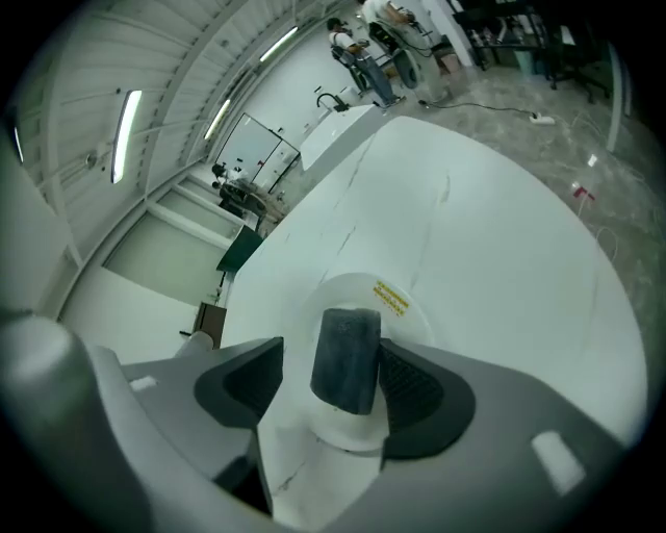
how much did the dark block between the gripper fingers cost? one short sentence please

i can't tell its price from the photo.

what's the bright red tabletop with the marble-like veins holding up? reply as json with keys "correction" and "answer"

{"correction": "the tabletop is white, not red", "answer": "a round white plate-like object"}

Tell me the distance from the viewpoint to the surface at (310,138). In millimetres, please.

2026 millimeters

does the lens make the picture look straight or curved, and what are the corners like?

curved fisheye look, with black corners

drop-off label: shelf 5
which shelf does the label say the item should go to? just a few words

shelf 5

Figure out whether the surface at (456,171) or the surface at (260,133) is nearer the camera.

the surface at (456,171)

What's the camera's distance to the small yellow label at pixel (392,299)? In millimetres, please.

120 millimeters

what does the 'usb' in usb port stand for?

universal serial bus

